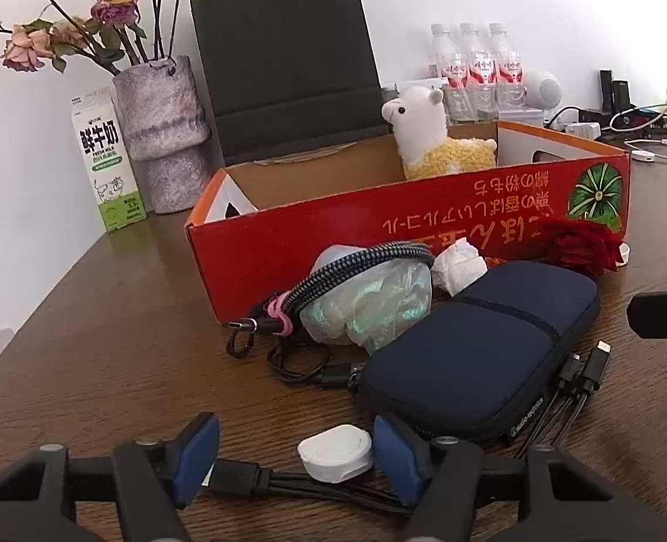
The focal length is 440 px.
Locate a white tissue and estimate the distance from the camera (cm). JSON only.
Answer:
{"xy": [461, 268], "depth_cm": 26.3}

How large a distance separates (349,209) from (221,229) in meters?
0.078

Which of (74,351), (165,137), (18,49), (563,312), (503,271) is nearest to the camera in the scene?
(563,312)

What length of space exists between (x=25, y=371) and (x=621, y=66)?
1.197m

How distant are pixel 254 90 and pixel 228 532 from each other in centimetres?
60.1

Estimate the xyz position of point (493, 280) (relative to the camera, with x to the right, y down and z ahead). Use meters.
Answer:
(0.085, 0.004, 0.223)

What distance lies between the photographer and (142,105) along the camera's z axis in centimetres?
57.7

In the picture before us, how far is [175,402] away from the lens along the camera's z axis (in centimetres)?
22.2

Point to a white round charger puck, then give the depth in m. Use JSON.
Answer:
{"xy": [333, 451], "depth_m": 0.151}

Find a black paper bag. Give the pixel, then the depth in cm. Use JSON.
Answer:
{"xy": [293, 59], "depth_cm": 60.5}

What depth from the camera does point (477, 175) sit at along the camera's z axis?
0.267 metres

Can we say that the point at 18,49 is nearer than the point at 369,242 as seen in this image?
No

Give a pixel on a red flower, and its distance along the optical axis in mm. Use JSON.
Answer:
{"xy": [584, 245], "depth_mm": 244}

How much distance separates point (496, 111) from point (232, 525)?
689 millimetres

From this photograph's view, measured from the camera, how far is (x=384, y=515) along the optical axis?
5.54 inches

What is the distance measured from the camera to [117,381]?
9.83 inches

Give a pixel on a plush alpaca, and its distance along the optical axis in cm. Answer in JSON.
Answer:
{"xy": [425, 136], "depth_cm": 43.3}

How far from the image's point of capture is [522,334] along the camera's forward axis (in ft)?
0.579

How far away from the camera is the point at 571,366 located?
17.2 cm

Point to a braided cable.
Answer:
[350, 265]

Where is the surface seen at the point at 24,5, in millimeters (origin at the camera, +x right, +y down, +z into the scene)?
(-550, -518, 554)

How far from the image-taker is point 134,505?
65 millimetres

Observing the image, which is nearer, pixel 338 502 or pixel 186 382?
pixel 338 502
